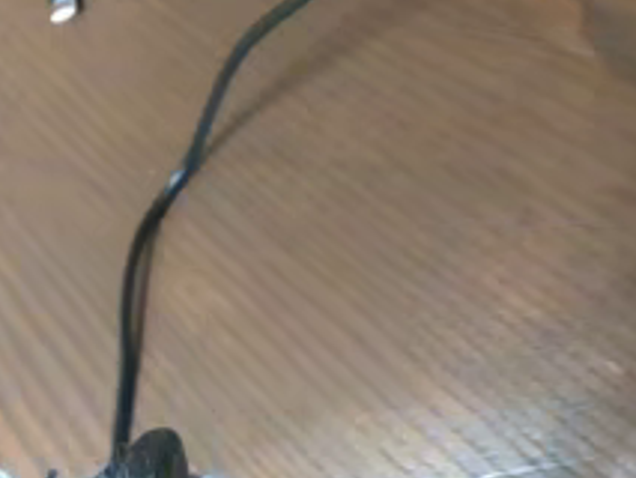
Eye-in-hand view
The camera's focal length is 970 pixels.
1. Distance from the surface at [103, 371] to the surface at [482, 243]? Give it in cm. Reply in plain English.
The distance of the surface at [482, 243] from the surface at [103, 371] is about 11.6 cm.
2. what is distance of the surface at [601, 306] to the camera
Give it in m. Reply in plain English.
From where the picture was taken, the surface at [601, 306] is about 0.194 m away.
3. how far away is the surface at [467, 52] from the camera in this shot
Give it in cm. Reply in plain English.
The surface at [467, 52] is at a depth of 22.7 cm.
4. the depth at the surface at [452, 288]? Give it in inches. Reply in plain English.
The surface at [452, 288] has a depth from the camera of 8.4 in.
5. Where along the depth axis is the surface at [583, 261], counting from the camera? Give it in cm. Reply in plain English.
Looking through the camera, the surface at [583, 261] is about 19.8 cm away.
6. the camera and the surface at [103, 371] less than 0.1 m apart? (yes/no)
no
